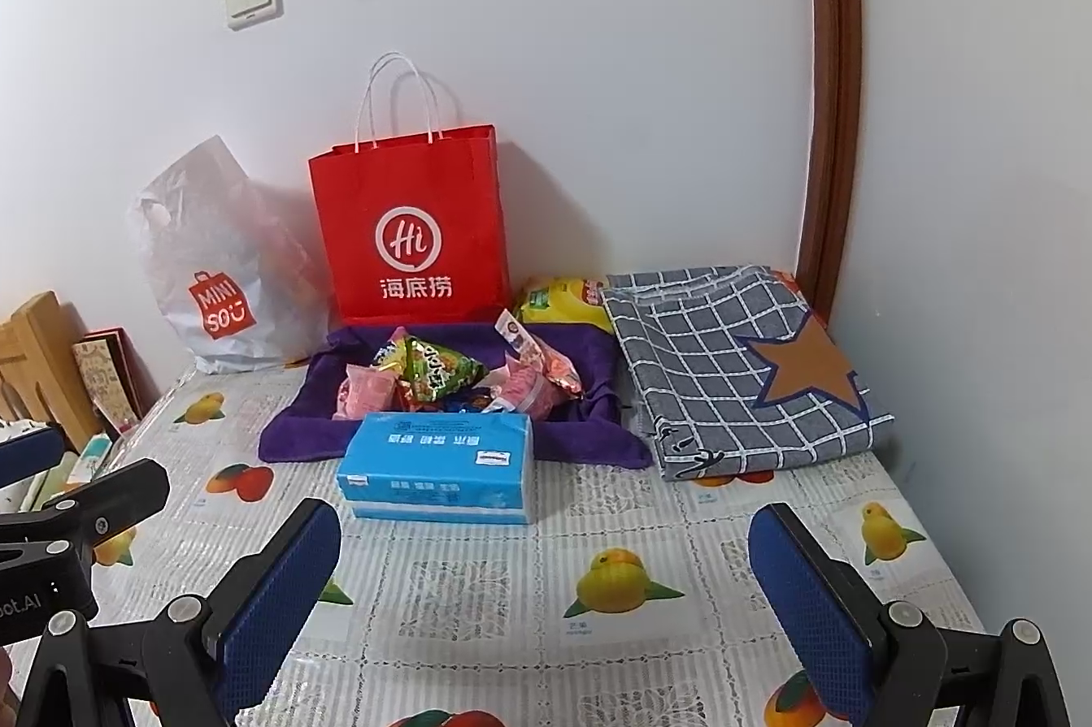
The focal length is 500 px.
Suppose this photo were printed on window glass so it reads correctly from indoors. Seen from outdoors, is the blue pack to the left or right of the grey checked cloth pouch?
Right
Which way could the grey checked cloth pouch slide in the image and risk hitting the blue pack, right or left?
Left
